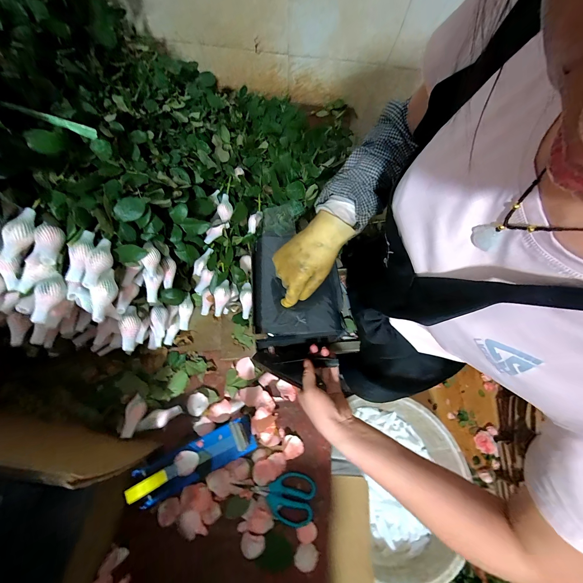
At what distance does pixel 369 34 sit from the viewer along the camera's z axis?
92.0 cm

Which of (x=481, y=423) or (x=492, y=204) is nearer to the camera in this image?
(x=492, y=204)

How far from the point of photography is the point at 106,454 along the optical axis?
1.448ft

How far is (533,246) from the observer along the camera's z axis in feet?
0.59

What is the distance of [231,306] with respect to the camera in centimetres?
56.5

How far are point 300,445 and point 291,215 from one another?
1.559 feet

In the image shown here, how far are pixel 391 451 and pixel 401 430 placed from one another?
0.88 meters

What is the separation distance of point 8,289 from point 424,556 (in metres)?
1.32

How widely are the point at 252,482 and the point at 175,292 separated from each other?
1.268ft

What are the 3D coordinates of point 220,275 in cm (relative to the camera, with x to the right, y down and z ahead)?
(-15.8, -3.7, 56.5)

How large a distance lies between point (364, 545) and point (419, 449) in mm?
662

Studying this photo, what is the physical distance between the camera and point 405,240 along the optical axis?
275 millimetres

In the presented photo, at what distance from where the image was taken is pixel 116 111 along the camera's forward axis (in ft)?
1.75

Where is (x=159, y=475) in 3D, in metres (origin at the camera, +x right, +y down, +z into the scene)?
(-0.192, 0.267, 0.366)

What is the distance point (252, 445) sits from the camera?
1.558 feet

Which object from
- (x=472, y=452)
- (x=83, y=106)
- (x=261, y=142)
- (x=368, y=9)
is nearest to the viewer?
(x=83, y=106)

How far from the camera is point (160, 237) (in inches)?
18.38

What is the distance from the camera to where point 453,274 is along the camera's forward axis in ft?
0.76

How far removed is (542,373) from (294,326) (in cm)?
30.7

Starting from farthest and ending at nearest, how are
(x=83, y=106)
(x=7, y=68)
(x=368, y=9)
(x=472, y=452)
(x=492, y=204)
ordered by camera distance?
1. (x=472, y=452)
2. (x=368, y=9)
3. (x=83, y=106)
4. (x=7, y=68)
5. (x=492, y=204)

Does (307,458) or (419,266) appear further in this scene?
(307,458)

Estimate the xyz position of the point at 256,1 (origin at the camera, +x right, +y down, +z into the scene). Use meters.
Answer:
(-0.124, -1.009, 0.880)

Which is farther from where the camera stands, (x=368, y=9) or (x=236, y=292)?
(x=368, y=9)
